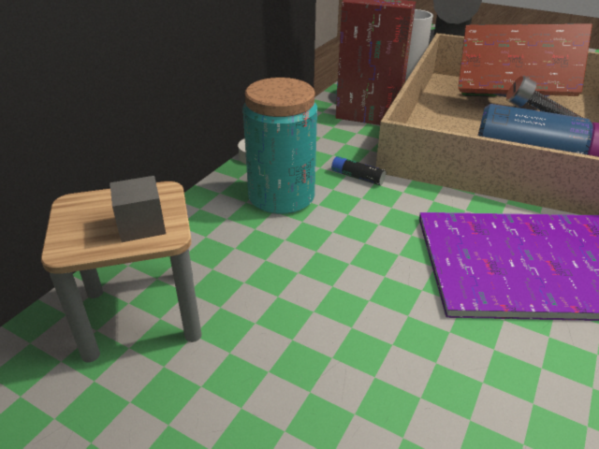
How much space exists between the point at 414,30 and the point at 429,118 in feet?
0.65

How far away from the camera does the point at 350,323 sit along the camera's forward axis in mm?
481

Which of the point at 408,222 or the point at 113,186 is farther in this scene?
the point at 408,222

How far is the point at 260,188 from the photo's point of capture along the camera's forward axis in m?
0.60

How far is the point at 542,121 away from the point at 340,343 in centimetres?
40.6

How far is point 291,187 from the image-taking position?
592mm

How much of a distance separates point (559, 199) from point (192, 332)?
1.502 ft

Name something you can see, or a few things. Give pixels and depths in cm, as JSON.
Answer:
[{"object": "bolt", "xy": [531, 96], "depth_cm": 68.0}, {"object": "jar", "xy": [280, 144], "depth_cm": 55.7}]

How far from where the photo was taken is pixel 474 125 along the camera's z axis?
0.81 m

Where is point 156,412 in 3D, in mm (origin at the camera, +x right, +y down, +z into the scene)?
(-112, 148, 405)

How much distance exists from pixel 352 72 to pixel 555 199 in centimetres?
34.1

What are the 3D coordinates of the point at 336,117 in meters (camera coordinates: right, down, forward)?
(0.059, -0.172, 0.829)

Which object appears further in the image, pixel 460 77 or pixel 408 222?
pixel 460 77

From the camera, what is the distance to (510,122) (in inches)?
25.94

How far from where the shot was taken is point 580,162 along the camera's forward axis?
58.8 centimetres

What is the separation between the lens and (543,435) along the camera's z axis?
15.44 inches

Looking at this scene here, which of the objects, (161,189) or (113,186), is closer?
(113,186)

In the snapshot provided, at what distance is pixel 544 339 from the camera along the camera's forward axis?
46.8 cm
